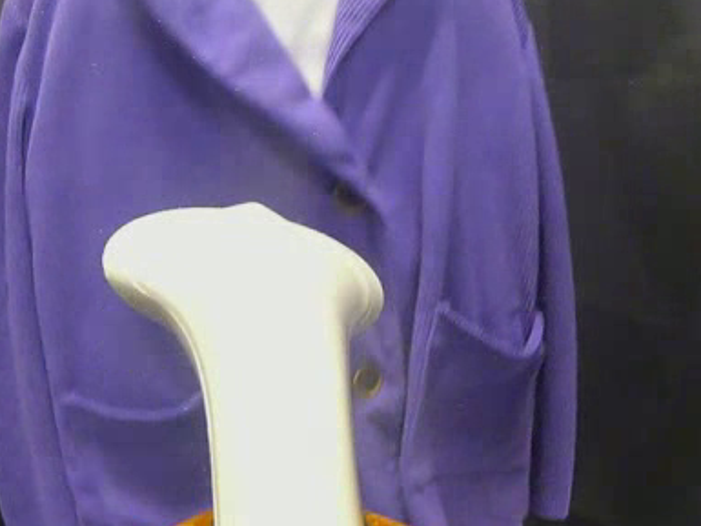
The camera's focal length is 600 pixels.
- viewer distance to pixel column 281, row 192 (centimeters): 35
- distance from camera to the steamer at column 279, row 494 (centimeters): 12
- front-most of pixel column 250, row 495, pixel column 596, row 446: pixel column 250, row 495
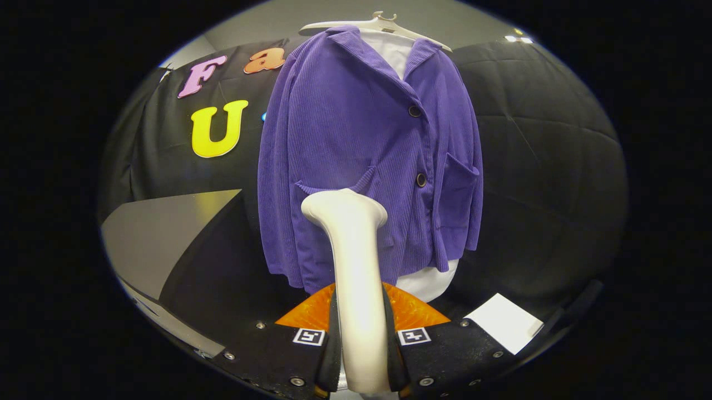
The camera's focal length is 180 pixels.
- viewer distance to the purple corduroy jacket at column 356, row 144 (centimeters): 25
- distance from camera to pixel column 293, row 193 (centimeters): 24
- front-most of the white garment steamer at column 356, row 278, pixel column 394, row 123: white garment steamer at column 356, row 278
